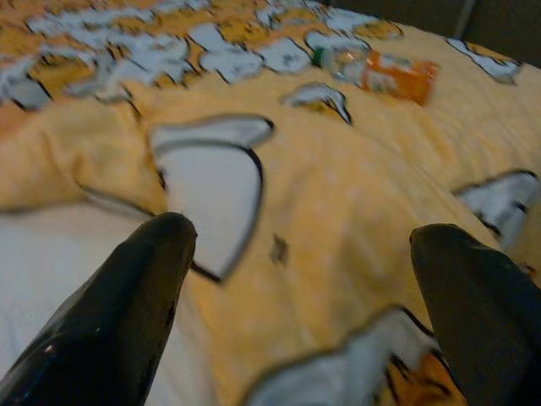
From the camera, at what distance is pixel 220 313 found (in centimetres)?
24.3

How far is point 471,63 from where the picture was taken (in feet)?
1.99

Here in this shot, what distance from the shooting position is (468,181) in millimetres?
394

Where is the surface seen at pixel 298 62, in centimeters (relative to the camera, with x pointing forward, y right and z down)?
(54.8, 4.2, -22.8)

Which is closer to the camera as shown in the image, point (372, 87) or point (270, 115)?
point (270, 115)

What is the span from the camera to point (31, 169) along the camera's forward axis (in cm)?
30.2

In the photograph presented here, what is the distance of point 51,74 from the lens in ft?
1.63

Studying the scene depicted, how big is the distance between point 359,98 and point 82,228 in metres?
0.37

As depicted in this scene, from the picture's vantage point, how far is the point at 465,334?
74mm

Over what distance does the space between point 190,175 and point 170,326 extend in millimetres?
209

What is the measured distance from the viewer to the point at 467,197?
0.39 metres

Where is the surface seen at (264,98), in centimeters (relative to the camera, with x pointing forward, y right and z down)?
(45.3, -1.1, -14.0)

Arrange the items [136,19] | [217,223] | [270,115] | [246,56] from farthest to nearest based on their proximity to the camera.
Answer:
[136,19], [246,56], [270,115], [217,223]

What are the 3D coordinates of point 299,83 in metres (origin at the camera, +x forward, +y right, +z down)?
(0.487, 0.038, -0.172)

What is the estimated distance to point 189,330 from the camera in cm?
24.7

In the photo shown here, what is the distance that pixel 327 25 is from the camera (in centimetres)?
73.0

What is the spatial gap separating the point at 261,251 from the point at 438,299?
0.616 ft

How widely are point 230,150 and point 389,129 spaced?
0.725ft

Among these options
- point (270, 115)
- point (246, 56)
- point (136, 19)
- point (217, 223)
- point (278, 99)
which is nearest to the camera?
point (217, 223)

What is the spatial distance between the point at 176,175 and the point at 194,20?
0.60 metres

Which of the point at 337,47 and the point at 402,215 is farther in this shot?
the point at 337,47

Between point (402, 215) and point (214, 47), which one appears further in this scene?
point (214, 47)

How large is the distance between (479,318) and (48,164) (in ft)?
1.11
